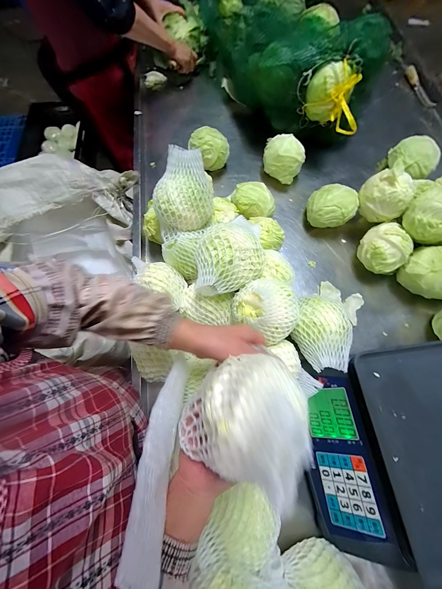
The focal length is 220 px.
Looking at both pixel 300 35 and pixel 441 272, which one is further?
pixel 300 35

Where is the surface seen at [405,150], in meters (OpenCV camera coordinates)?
(0.515, -0.402, 0.630)

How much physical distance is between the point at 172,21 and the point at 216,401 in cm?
118.7

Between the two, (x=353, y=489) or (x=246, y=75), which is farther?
(x=246, y=75)

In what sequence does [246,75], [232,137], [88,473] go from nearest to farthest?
[88,473], [246,75], [232,137]

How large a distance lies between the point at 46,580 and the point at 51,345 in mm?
211

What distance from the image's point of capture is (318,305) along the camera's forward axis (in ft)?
1.509

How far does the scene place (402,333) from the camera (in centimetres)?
55.3

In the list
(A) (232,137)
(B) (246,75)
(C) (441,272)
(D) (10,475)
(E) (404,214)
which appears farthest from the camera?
(A) (232,137)

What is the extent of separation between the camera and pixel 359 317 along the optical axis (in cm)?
55.4

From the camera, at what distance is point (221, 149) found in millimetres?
618

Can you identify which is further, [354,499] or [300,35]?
[300,35]

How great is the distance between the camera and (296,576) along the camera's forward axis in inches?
13.00

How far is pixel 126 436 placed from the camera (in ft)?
0.814

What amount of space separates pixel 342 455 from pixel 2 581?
46.1 centimetres

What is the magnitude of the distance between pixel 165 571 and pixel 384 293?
2.211 feet

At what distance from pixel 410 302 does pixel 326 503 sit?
497 millimetres

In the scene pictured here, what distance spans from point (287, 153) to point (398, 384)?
599mm

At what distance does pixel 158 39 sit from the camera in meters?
0.673

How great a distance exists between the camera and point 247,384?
21.3cm

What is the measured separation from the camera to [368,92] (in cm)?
82.9

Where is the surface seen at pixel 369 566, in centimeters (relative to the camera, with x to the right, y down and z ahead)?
(29.0, 53.4, 42.9)

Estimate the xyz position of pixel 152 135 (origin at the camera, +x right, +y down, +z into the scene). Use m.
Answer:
(-0.231, -0.529, 0.737)
